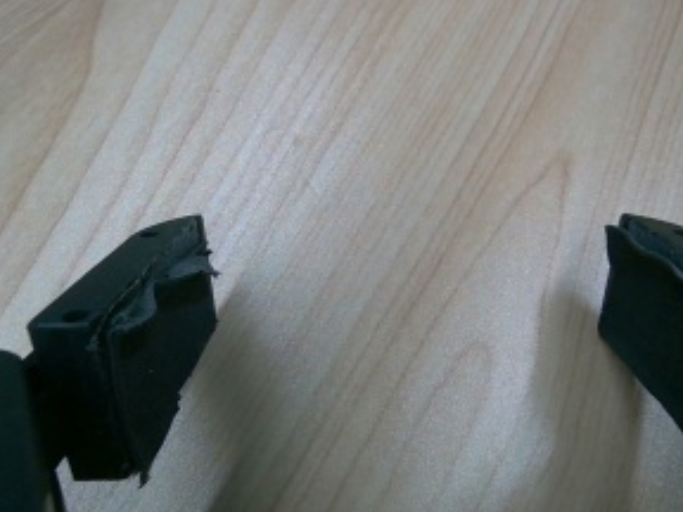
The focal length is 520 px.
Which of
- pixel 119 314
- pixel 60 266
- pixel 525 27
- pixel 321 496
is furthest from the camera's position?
pixel 525 27

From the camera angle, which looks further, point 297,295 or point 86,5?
point 86,5

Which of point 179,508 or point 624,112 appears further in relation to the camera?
point 624,112

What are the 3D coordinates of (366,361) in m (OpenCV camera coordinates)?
(0.005, 0.020, 0.098)

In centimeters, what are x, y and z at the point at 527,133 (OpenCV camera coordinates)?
(4.4, -2.9, 11.8)

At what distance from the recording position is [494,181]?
114mm

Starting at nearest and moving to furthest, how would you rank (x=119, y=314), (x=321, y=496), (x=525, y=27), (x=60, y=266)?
(x=119, y=314) < (x=321, y=496) < (x=60, y=266) < (x=525, y=27)

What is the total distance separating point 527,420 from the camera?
9.2 centimetres

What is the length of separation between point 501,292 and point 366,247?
1.15 inches

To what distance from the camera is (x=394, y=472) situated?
0.089 m

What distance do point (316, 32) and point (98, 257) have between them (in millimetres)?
77

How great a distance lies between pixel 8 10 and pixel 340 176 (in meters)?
0.104

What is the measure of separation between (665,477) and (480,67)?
9.8cm

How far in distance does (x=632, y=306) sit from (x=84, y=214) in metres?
0.109

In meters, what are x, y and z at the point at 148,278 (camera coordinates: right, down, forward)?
(-0.027, 0.003, 0.074)

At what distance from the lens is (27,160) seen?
0.122m

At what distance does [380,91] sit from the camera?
12.6 cm

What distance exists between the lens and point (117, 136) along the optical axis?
124 millimetres

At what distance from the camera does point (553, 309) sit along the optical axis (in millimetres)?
100

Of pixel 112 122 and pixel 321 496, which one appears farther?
pixel 112 122

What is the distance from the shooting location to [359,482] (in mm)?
89

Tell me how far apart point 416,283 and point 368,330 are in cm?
1.4

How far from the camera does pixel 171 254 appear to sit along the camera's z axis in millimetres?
81
